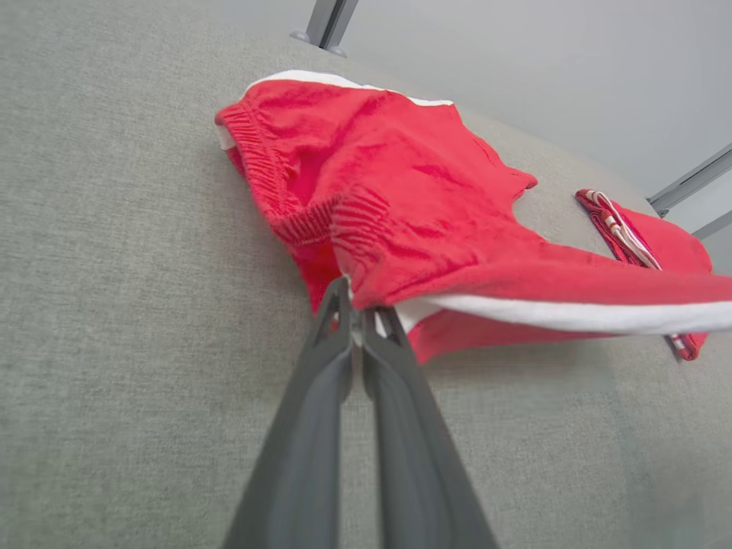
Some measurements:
what depth is the point at (244, 293) at
Use meters. Tell me briefly. Estimated at 0.191m.
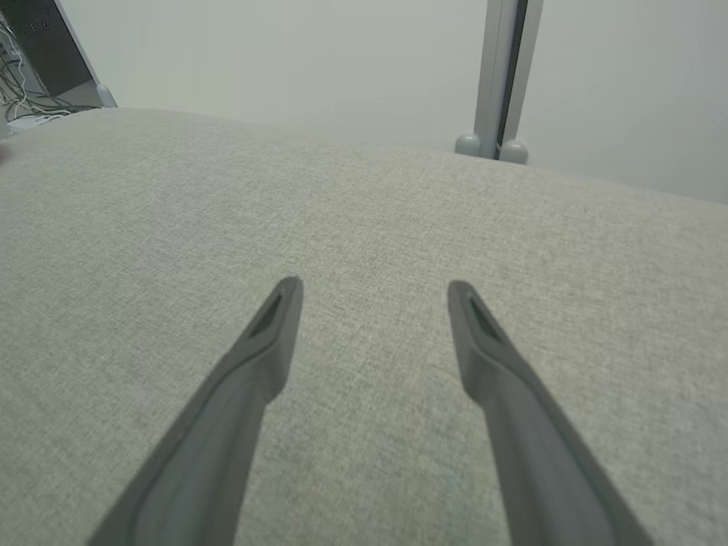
what depth is the point at (392, 175) at
Use meters. Tell me briefly. Estimated at 0.260m.
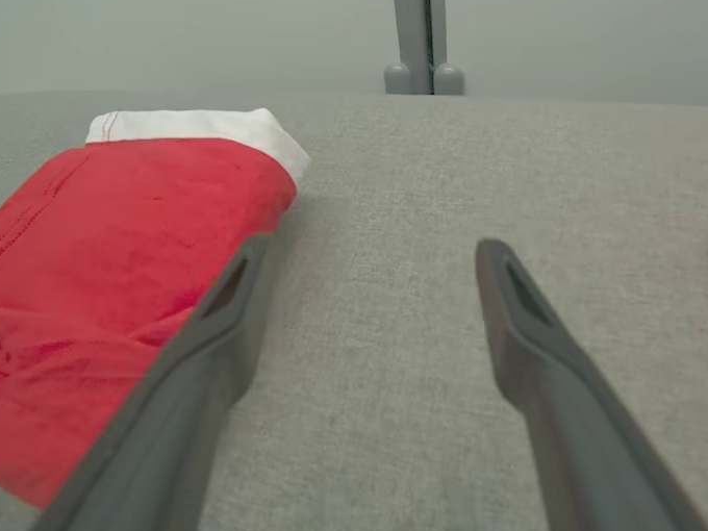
what depth is the point at (356, 184) at
Use meters. Tell me briefly. Estimated at 0.295m.
